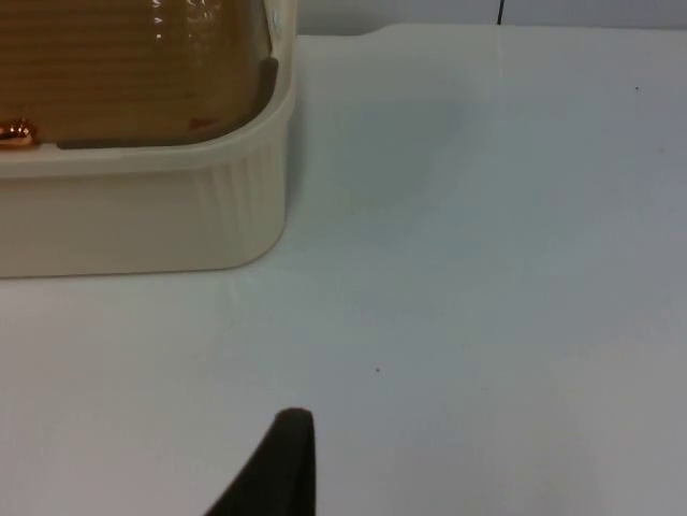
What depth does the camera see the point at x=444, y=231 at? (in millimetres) The camera sees the point at x=444, y=231 at a depth of 530 millimetres.
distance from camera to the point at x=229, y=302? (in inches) The point at x=229, y=302 lies at roughly 19.2 inches from the camera.
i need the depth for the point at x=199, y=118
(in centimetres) Along the camera's viewing axis, the point at x=199, y=118 is 39.9 centimetres out.
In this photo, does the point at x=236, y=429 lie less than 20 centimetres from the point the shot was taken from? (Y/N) N
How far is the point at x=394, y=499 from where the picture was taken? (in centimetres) From where the picture was taken, the point at x=394, y=499 is about 39.0 centimetres away.
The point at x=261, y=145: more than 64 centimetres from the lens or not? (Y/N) N
